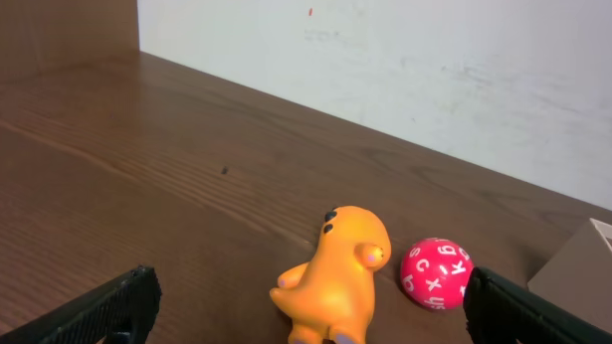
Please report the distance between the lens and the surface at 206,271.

Approximately 28.6 cm.

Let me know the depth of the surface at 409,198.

Approximately 45.1 cm.

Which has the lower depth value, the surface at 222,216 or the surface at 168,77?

The surface at 222,216.

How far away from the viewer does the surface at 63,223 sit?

Approximately 29.4 cm.

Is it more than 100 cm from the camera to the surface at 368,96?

No.

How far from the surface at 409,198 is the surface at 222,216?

Approximately 25.7 cm.

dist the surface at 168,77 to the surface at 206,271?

Approximately 45.1 cm.

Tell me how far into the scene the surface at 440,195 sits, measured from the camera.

Approximately 47.4 cm.

